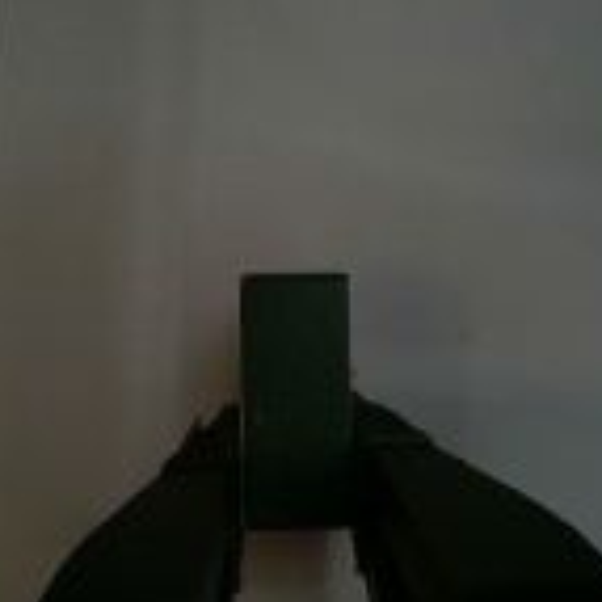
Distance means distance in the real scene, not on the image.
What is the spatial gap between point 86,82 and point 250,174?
1.78 inches

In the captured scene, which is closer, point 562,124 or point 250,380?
point 250,380

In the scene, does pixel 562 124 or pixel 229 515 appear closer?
pixel 229 515

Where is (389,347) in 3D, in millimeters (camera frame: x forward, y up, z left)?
(163, -9, -21)

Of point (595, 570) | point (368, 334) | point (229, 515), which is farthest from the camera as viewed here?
point (368, 334)

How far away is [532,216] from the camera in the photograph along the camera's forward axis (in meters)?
0.163

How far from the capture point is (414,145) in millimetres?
164

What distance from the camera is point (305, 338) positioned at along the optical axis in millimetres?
128

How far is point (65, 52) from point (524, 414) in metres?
0.132

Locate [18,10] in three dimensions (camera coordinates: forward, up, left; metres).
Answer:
(0.166, 0.055, 0.071)

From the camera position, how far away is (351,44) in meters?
0.165

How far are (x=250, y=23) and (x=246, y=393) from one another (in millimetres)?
75

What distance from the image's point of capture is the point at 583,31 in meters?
0.164

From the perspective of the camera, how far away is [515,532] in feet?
0.284

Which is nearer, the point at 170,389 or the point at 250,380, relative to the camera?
the point at 250,380

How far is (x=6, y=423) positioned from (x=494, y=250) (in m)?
0.127

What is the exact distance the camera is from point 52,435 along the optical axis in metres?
0.163

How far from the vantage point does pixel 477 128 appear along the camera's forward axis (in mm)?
164

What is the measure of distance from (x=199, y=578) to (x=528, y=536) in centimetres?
4.2

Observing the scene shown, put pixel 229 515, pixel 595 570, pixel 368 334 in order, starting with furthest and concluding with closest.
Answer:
pixel 368 334
pixel 229 515
pixel 595 570

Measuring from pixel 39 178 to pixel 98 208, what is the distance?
0.016 metres

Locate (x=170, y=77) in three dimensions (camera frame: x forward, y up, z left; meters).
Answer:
(0.165, 0.041, 0.033)

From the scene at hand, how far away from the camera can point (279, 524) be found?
12.4 cm
